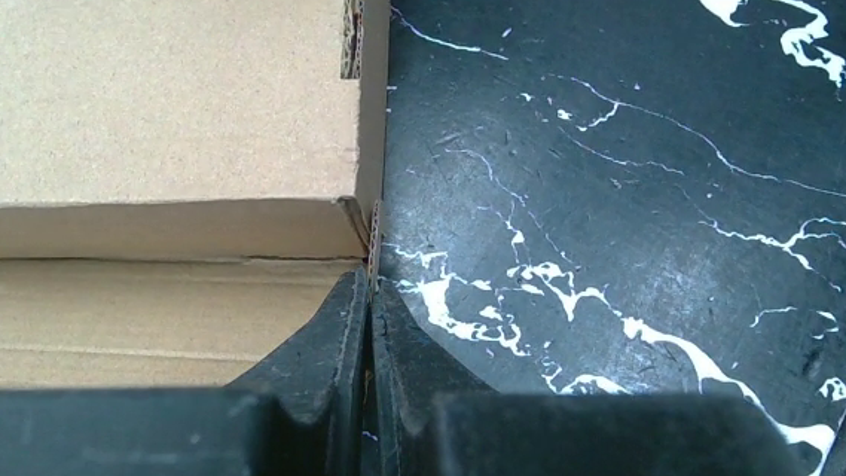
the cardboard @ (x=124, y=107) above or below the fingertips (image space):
above
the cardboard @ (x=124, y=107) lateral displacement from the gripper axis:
left: 0.06 m
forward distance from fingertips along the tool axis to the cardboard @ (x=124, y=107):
0.03 m
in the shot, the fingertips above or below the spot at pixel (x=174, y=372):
above
